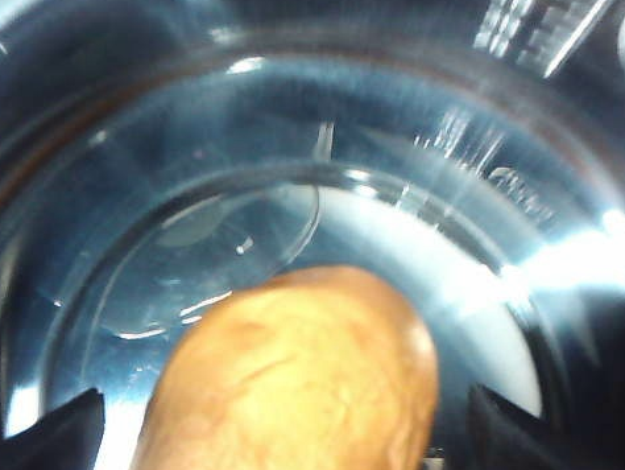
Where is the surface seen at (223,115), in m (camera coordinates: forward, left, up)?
(0.153, 0.023, 0.030)

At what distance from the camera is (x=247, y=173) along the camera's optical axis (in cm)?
16.7

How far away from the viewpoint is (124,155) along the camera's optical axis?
151mm

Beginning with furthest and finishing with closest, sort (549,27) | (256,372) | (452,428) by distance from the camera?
(452,428) > (549,27) > (256,372)

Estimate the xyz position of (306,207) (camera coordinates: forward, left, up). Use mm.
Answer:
(169, 2, 8)

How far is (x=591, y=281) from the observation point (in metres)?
0.14

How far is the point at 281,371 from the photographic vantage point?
0.293ft

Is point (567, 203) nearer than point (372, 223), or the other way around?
point (567, 203)

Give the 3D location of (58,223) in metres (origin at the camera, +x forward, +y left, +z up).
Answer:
(0.152, 0.065, 0.003)

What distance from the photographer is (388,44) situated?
136 mm

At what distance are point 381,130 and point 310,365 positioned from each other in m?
0.08

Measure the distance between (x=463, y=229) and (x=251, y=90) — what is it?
0.07m

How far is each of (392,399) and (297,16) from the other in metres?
0.08

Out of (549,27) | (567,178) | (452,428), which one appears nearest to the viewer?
(549,27)

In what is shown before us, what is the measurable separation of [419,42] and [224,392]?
0.285 feet

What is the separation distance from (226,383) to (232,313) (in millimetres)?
11

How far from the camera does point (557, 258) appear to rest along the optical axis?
0.482 feet

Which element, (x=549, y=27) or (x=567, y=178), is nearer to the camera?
(x=549, y=27)

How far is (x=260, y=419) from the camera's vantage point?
0.09 metres

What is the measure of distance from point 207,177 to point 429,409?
9.3 cm

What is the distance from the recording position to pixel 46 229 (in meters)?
0.15

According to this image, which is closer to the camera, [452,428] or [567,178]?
[567,178]

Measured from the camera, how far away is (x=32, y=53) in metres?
0.12
